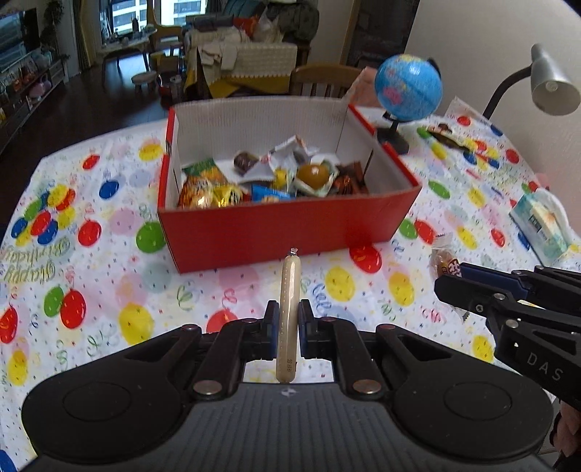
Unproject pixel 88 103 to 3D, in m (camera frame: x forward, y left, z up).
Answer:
(2.013, 2.108, 1.465)

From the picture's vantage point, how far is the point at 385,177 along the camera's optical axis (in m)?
0.34

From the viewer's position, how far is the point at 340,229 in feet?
0.97

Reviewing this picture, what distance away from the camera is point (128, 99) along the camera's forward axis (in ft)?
6.74

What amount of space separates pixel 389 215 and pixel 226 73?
1.83m

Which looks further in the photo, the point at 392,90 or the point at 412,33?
the point at 412,33

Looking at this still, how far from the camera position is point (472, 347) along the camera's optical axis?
0.28 m

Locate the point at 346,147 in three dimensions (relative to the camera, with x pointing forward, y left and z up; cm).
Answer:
(42.8, -9.7, 15.7)

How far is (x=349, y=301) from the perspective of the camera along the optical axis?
0.30 metres

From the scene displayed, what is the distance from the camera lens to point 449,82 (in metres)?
0.81

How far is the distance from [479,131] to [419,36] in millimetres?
641

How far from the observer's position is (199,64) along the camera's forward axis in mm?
1529

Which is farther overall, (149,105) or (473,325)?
(149,105)

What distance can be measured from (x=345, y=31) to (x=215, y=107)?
6.668 ft

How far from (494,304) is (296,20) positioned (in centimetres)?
210.9

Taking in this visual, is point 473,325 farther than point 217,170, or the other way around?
point 217,170

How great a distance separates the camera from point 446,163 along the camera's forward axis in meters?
0.51

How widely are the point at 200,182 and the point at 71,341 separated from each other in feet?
0.79

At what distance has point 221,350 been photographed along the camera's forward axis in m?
0.08

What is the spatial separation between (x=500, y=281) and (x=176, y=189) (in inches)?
12.97

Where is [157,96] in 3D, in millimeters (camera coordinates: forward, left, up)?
(2110, 1245, 1393)

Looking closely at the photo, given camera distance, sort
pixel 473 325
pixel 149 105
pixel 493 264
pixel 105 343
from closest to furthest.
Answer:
pixel 105 343
pixel 473 325
pixel 493 264
pixel 149 105

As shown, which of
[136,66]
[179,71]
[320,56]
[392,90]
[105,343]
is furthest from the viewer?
[136,66]
